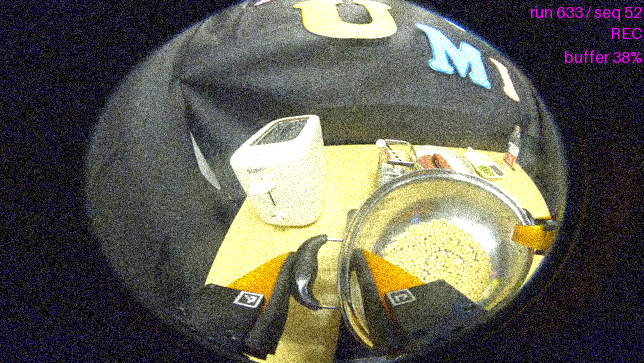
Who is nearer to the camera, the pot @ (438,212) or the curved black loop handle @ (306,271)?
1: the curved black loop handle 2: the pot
1: the curved black loop handle
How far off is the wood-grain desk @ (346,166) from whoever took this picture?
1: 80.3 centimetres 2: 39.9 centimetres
2: 39.9 centimetres
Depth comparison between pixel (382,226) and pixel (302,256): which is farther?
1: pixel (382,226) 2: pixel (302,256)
1: pixel (382,226)
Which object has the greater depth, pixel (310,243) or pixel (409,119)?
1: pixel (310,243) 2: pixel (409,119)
2: pixel (409,119)
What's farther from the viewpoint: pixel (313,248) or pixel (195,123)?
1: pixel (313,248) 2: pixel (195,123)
2: pixel (195,123)
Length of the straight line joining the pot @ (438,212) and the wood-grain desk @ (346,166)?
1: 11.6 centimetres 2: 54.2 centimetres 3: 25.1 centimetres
3: 25.1 centimetres
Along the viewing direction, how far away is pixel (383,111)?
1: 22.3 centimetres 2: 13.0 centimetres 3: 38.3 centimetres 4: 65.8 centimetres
3: 38.3 centimetres
